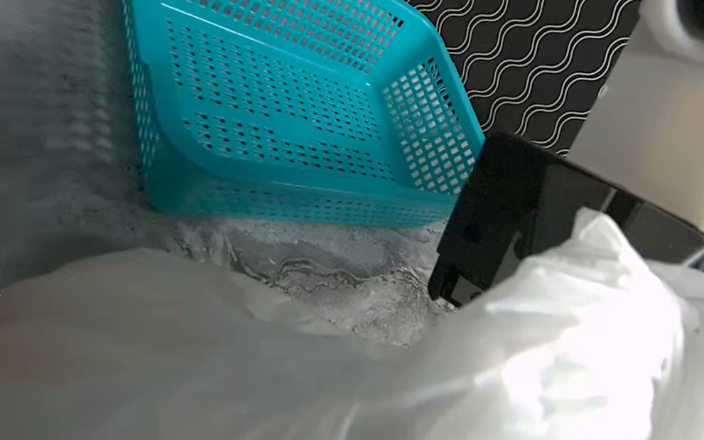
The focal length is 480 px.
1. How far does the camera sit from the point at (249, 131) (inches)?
17.8
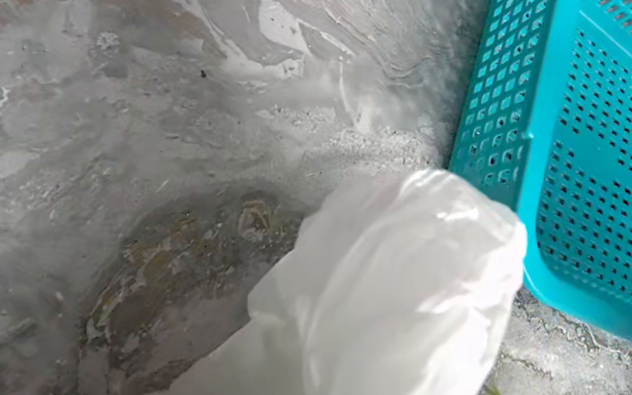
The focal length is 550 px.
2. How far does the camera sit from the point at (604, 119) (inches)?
16.6
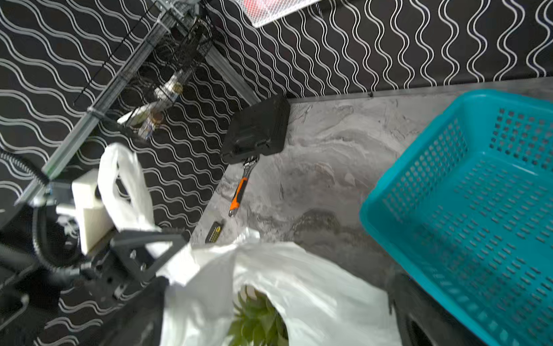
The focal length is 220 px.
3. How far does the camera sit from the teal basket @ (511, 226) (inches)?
12.5
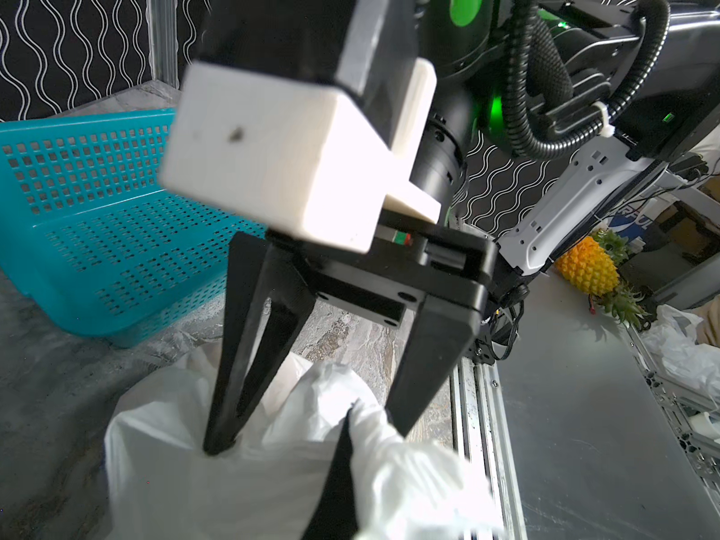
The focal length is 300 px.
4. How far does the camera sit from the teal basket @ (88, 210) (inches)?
16.0
